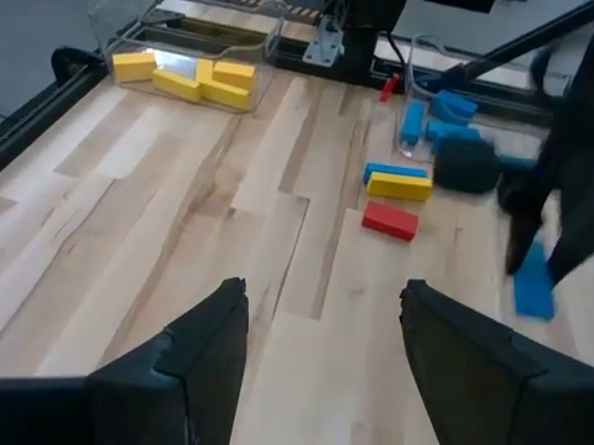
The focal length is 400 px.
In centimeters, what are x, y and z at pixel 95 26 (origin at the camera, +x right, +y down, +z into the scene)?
(-28.4, -27.6, 55.7)

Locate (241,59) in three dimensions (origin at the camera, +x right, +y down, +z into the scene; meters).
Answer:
(-0.093, -0.275, 0.676)

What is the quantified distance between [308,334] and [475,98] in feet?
1.62

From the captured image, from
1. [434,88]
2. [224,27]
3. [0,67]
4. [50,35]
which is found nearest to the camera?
[434,88]

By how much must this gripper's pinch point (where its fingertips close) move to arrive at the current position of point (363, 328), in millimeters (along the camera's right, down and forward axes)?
(55, 82, 276)

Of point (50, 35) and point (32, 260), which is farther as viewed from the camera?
point (50, 35)

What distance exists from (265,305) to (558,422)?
34.8 cm

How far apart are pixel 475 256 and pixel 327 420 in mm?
253

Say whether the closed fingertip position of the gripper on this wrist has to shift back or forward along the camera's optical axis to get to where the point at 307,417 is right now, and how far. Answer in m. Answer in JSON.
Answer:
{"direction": "forward", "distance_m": 0.217}

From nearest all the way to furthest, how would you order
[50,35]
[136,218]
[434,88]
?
[136,218] → [434,88] → [50,35]

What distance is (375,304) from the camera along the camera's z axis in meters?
0.40

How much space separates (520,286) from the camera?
305 millimetres

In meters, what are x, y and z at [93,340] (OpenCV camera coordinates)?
(-0.180, 0.105, 0.348)

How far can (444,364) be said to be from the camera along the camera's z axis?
0.08 m

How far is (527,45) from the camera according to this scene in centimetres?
56.9

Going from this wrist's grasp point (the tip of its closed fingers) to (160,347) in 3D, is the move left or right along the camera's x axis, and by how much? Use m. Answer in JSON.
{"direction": "left", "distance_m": 0.031}

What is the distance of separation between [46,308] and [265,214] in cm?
23.8

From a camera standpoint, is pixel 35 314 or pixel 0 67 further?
pixel 0 67

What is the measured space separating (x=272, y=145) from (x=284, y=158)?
0.03 meters

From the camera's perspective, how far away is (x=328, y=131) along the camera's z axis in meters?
0.58

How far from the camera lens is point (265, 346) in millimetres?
363

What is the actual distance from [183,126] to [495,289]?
44.0cm

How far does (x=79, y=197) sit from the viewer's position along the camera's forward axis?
1.482ft

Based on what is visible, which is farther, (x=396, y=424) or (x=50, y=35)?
(x=50, y=35)

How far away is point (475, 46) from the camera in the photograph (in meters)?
0.96

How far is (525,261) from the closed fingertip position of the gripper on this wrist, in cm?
26.1

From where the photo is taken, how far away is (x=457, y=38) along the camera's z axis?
3.147ft
